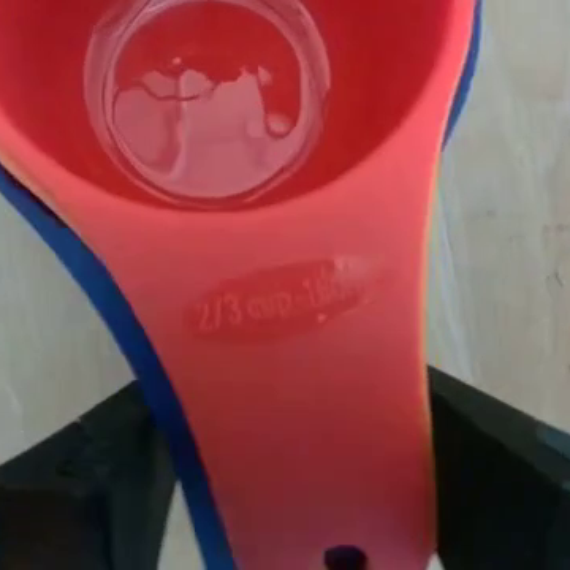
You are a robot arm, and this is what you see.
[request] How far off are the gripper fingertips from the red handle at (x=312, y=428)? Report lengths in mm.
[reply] 38 millimeters
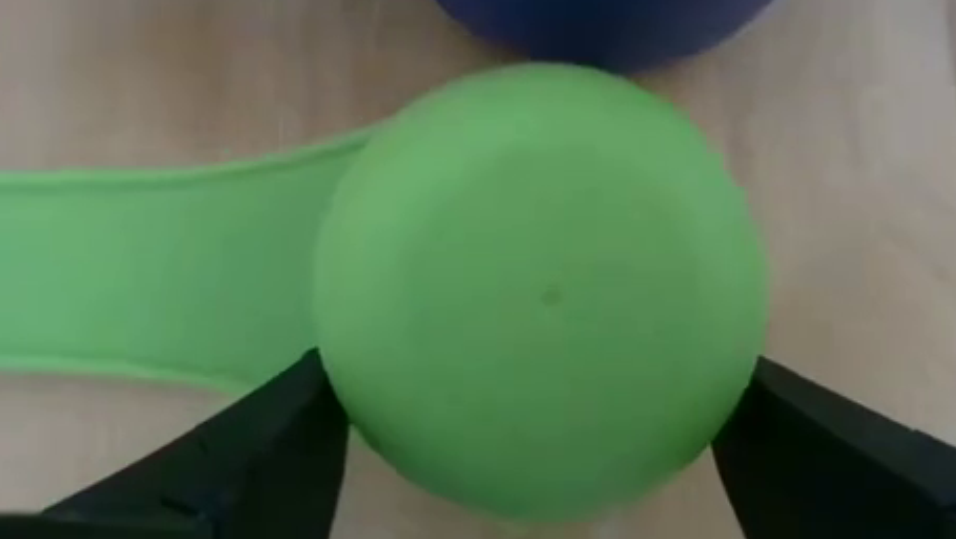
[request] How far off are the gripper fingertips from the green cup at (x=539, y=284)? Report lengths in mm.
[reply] 34 millimeters
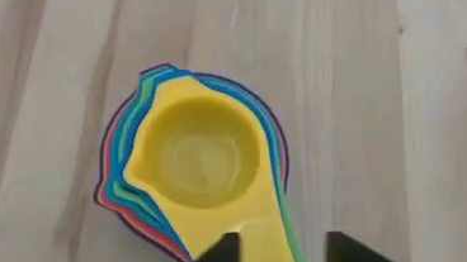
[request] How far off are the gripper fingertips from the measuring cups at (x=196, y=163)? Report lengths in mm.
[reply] 75 millimeters
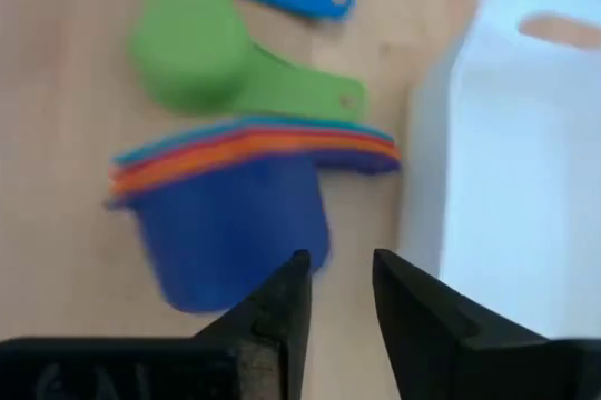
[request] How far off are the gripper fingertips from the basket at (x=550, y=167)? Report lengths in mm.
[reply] 214 millimeters
